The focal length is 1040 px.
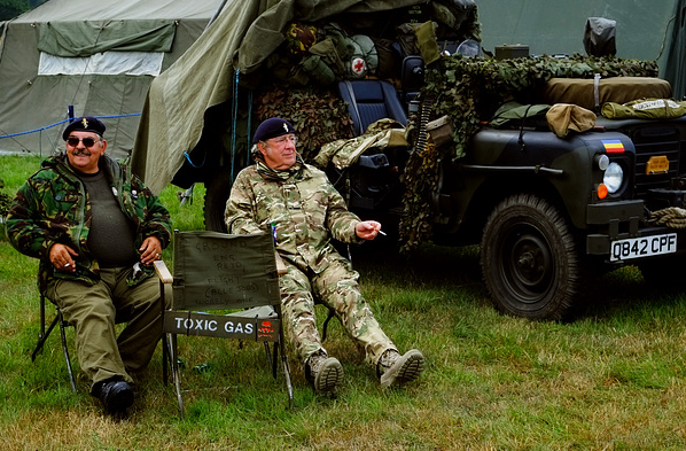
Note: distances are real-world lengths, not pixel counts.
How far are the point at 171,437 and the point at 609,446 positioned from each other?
197 centimetres

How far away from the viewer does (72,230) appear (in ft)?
17.9

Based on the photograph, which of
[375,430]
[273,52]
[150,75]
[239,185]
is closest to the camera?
[375,430]

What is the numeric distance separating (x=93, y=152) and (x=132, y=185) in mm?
303

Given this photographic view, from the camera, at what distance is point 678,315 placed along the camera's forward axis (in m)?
6.66

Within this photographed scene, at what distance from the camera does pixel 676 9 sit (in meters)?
12.4

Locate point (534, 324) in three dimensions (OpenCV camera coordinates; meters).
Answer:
(1.20, 0.62, 6.53)

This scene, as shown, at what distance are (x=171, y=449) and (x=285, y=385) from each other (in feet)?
3.14

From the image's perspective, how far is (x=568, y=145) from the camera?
619cm

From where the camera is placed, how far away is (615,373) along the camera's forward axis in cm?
554

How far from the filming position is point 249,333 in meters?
5.09

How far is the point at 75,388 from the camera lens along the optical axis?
543cm

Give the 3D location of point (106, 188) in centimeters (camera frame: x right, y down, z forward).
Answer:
(-130, -20, 568)

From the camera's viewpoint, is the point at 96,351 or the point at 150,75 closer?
the point at 96,351

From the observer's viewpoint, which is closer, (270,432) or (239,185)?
(270,432)

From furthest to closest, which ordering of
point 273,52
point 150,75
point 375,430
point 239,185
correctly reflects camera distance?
point 150,75
point 273,52
point 239,185
point 375,430

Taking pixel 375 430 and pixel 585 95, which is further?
pixel 585 95

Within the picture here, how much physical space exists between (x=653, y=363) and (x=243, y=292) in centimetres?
228

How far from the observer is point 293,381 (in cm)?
556

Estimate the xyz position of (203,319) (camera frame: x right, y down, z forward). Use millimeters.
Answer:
(-683, 461, 5070)

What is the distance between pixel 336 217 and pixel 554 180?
1.37 m

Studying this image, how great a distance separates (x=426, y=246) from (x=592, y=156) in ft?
11.6

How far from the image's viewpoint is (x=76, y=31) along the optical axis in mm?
16041
